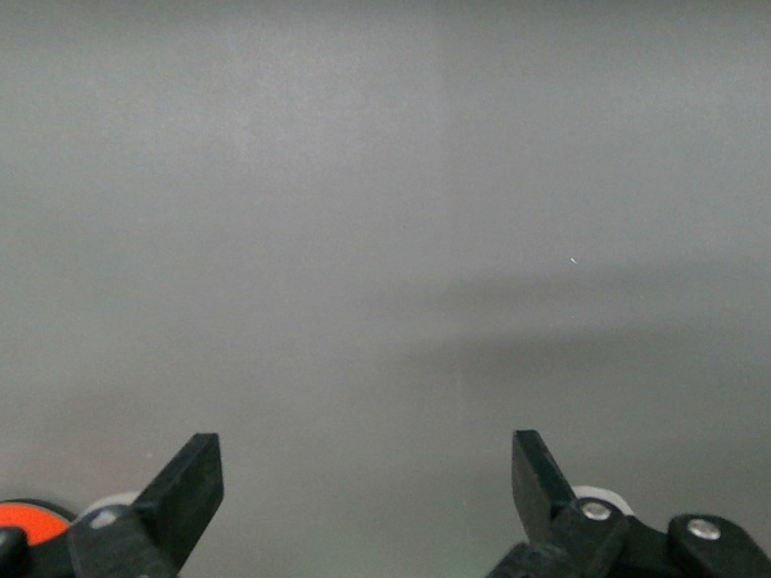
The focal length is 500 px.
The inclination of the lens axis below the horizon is 77 degrees.
